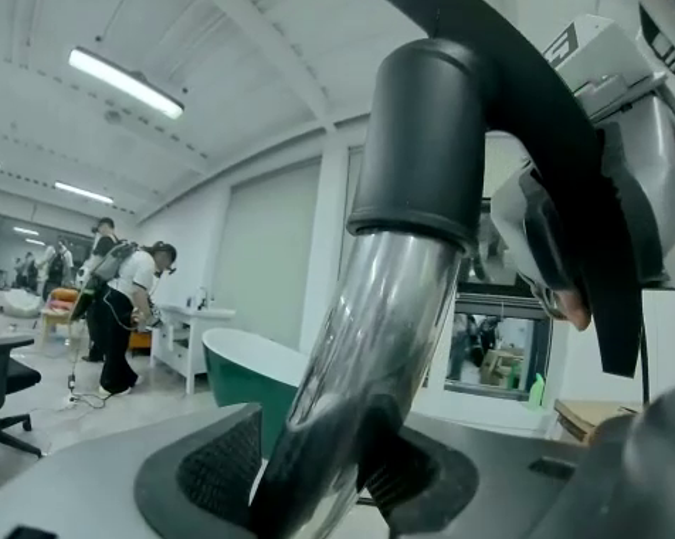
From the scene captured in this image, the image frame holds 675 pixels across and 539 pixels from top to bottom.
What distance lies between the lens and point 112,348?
1.05m

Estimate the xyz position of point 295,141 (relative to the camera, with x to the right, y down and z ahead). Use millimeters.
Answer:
(-440, -1485, 2291)

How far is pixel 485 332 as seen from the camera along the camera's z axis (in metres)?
1.41

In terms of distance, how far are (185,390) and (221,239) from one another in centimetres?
193.3

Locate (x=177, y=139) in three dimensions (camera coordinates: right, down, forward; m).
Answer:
(-2.023, -1.814, 2.212)

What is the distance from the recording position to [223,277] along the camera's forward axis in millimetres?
2423

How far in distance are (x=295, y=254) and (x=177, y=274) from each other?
2.05 metres

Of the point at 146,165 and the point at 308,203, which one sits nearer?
the point at 308,203

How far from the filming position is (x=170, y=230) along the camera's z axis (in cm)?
312.8

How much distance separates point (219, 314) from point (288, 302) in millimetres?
696

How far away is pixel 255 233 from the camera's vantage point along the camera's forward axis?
237.0 centimetres

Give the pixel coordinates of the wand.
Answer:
(377, 317)

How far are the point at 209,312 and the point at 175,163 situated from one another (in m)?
2.68

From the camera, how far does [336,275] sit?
71.17 inches

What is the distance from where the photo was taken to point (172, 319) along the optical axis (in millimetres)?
1747

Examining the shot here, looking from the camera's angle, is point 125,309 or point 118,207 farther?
point 118,207

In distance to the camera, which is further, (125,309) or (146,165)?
(146,165)

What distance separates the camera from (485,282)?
1.50 m
